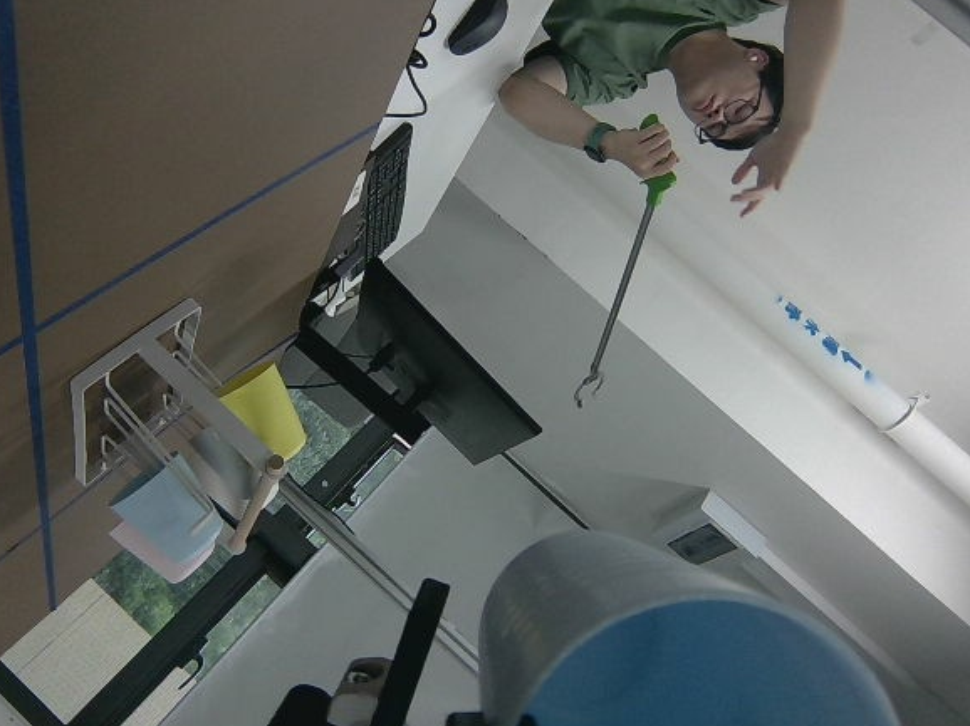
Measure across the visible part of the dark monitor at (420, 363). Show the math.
Actual size: about 30.7 cm
Edge pixels: (361, 302), (504, 450)
Size in the image = sqrt((504 - 361)^2 + (450 - 302)^2) = 206 px
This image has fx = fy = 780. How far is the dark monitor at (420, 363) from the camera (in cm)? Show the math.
Distance = focal length * actual size / size in the image = 780 * 30.7 / 206 = 116.2 cm
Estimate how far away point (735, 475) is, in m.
2.466
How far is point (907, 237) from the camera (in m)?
2.428
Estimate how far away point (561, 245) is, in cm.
243.6
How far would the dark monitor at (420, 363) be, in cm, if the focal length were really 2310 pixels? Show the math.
Distance = focal length * actual size / size in the image = 2310 * 30.7 / 206 = 344.3 cm
